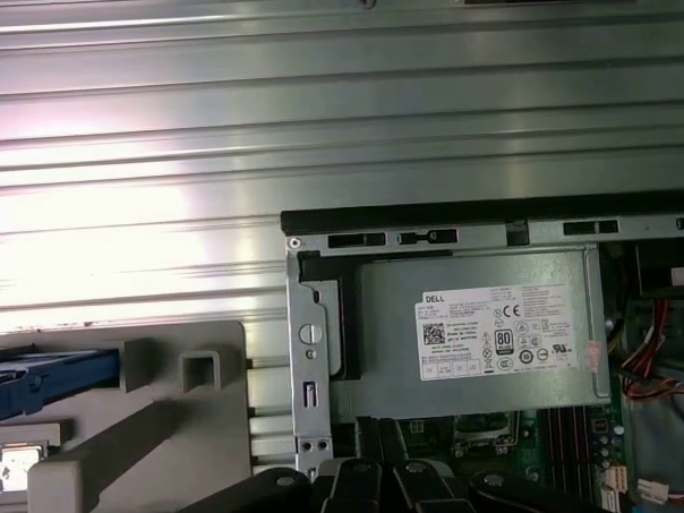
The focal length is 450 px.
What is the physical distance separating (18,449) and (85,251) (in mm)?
160

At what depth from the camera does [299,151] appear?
1.259ft

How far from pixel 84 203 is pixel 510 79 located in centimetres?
38.0

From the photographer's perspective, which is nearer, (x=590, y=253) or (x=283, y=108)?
(x=590, y=253)

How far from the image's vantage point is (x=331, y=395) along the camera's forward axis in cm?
20.9

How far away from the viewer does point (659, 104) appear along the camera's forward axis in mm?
388

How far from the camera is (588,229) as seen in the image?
211 millimetres

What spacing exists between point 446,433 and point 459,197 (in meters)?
0.193

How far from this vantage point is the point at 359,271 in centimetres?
21.4

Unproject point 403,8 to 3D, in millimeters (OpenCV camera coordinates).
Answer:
(54, -217, 394)

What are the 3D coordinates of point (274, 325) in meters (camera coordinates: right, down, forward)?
(-0.056, 0.057, 0.372)

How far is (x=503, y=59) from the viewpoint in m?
0.390

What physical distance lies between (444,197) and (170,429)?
0.966 feet

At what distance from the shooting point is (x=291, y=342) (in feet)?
0.657

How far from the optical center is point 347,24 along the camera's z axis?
15.46 inches

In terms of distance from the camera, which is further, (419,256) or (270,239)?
(270,239)

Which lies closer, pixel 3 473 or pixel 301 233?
pixel 301 233
